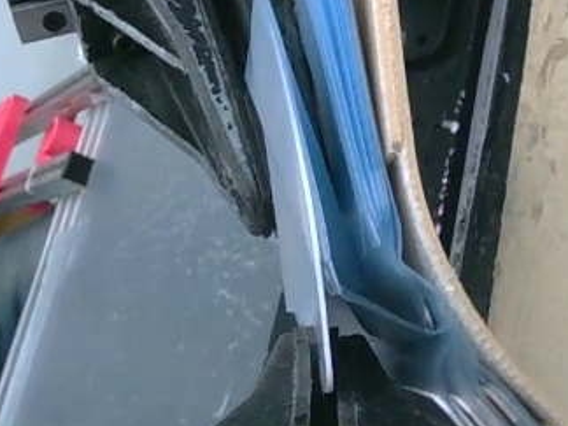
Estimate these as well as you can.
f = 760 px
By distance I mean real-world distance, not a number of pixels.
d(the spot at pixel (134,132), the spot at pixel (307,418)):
0.650 m.
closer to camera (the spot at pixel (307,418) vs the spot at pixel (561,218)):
The spot at pixel (307,418).
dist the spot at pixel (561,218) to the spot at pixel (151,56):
0.179 m.
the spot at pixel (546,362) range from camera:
0.279 m.
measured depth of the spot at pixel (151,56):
0.195 m.
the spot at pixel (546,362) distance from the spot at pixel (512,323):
0.023 m.
